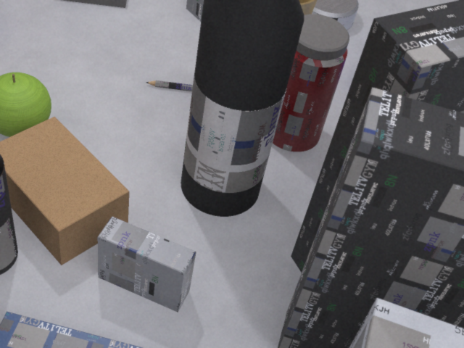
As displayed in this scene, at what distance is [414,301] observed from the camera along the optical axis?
0.518 metres

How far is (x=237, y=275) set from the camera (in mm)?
691

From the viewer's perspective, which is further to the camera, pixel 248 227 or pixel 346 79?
pixel 346 79

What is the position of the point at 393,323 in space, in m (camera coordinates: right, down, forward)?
(0.105, 0.098, 0.453)

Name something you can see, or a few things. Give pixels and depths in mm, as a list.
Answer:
- jar (312, 83): 731 mm

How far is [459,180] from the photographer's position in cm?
42.2

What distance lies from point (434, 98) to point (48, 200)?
1.183ft

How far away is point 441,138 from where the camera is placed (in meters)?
0.432

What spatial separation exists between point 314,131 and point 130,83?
0.783 feet

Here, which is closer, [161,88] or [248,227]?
[248,227]

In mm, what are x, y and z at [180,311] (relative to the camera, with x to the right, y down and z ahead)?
(-48, 130, 656)

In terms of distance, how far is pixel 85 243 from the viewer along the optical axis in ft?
2.216

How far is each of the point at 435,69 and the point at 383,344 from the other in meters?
0.188

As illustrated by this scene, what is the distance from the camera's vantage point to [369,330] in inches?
17.66

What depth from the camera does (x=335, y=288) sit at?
0.533 metres

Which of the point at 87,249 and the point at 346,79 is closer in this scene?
the point at 87,249

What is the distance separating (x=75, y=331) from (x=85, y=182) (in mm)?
152

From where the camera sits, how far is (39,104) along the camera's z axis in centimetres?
73.9
